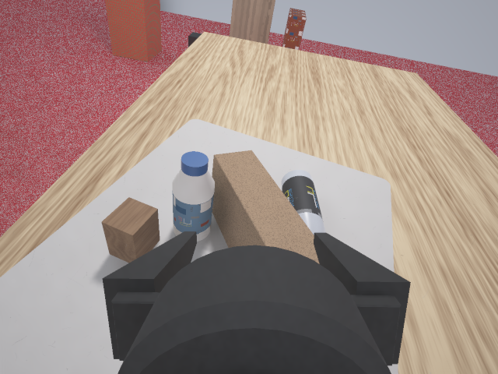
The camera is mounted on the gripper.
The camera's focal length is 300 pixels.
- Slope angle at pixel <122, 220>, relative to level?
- Approx. 0°.
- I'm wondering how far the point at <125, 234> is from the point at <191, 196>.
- Approx. 0.078 metres.
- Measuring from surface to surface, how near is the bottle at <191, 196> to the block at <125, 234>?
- Approx. 0.021 metres.
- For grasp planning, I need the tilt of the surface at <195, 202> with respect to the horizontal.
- Approx. 90°.
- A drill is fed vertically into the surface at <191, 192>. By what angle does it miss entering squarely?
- Approx. 63°.
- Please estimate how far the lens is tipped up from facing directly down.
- Approx. 50°.
